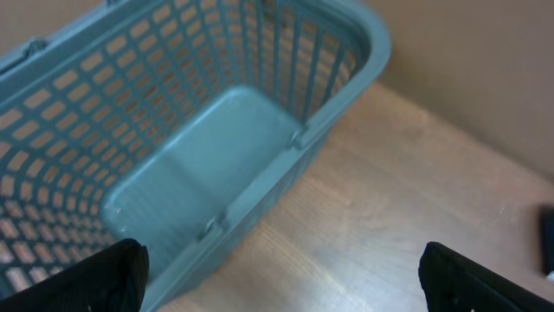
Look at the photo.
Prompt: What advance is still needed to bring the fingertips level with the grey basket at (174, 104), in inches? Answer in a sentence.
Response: Measured along the approach axis, the fingertips are short of the grey basket at (174, 104) by 16.0 in.

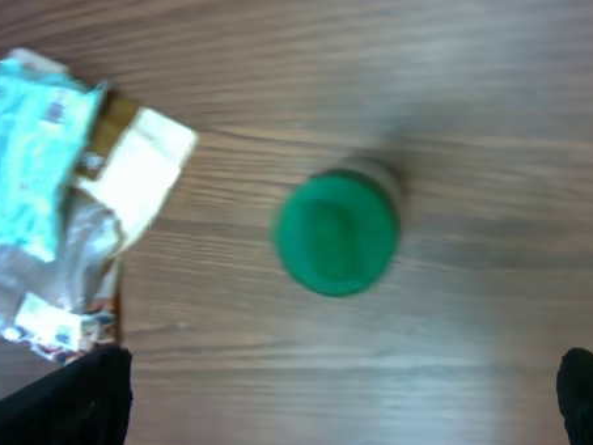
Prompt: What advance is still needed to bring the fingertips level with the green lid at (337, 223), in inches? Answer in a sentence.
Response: Measured along the approach axis, the fingertips are short of the green lid at (337, 223) by 4.8 in.

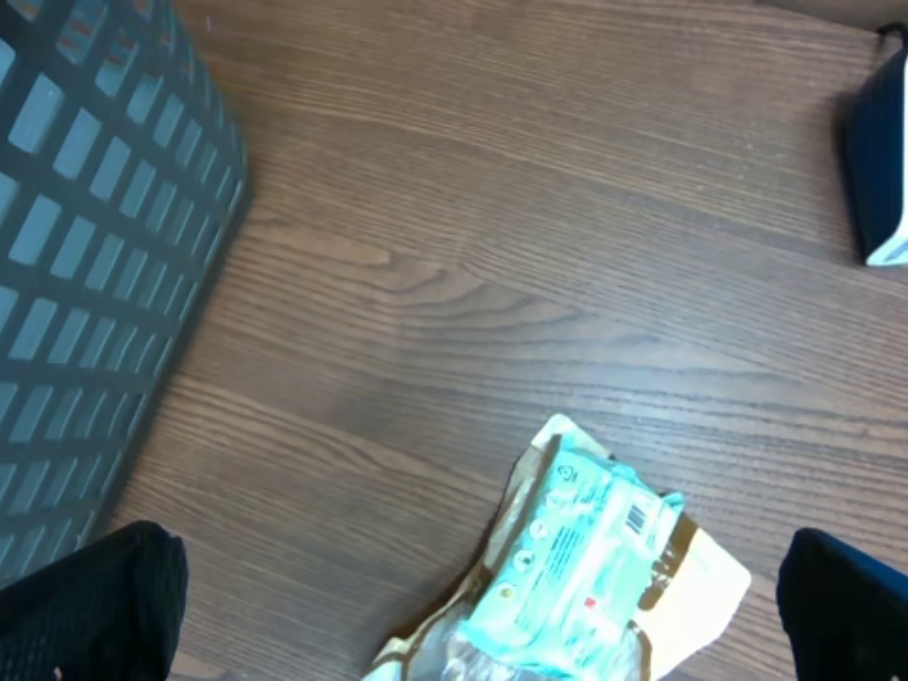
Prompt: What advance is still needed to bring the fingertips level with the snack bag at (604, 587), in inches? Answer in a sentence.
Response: Measured along the approach axis, the fingertips are short of the snack bag at (604, 587) by 6.7 in.

